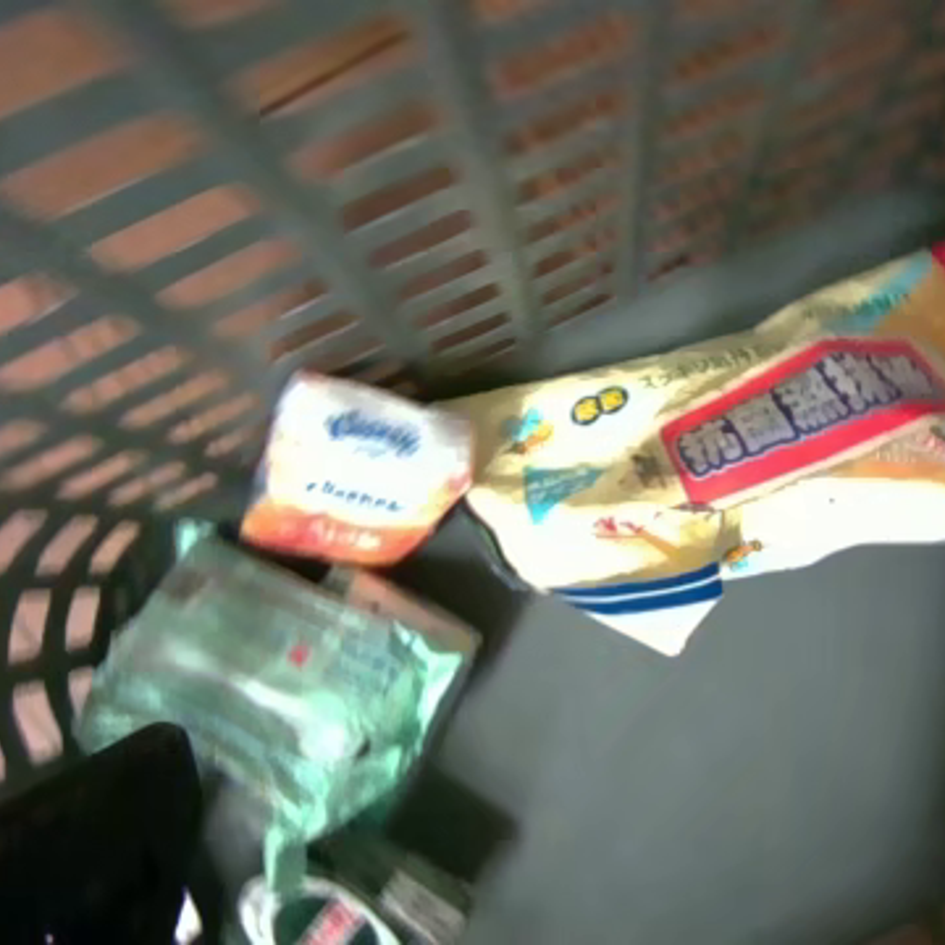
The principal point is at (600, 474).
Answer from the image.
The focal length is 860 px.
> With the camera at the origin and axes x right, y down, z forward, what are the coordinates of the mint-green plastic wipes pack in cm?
[-8.6, 5.6, 24.2]
